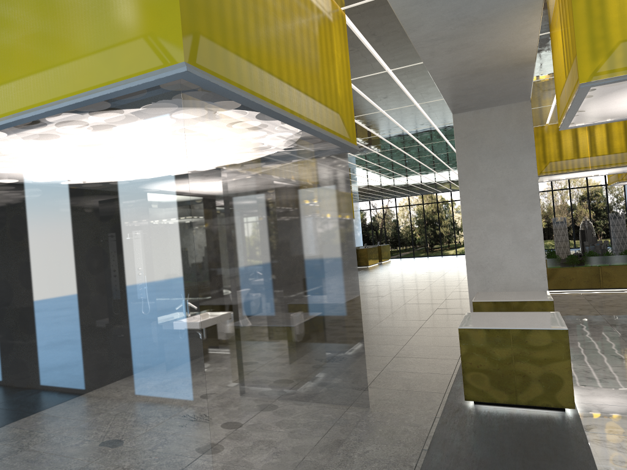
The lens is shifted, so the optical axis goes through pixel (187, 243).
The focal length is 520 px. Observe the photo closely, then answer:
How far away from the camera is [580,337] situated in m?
11.3

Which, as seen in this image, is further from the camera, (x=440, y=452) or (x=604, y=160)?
(x=604, y=160)

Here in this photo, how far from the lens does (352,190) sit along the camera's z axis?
38.6 metres

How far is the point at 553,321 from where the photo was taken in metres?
7.38

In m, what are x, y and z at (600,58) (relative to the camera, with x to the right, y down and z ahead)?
(4.84, -2.15, 6.09)

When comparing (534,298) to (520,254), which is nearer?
(534,298)

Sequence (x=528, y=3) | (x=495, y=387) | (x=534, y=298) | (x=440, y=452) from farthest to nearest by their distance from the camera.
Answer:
(x=534, y=298) → (x=495, y=387) → (x=528, y=3) → (x=440, y=452)

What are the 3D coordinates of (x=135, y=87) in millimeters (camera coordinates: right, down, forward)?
(-386, -1189, 4004)

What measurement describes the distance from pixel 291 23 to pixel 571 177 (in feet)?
65.8

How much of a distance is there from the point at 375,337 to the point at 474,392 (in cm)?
570

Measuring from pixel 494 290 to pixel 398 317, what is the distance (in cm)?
369

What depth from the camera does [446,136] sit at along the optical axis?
62.3 ft

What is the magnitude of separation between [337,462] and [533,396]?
3164 mm

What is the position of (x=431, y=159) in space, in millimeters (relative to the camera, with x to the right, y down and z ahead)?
(11688, -3975, 24853)

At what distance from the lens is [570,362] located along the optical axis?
22.4 ft

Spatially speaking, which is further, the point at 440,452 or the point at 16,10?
the point at 440,452

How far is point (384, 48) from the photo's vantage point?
370 inches

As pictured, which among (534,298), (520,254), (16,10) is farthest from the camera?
(520,254)

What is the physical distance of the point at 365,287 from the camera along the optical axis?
25.7 meters

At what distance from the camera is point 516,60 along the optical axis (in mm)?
8987

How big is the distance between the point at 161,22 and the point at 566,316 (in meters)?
14.7

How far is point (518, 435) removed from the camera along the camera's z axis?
6.38 m

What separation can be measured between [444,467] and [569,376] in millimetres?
2588
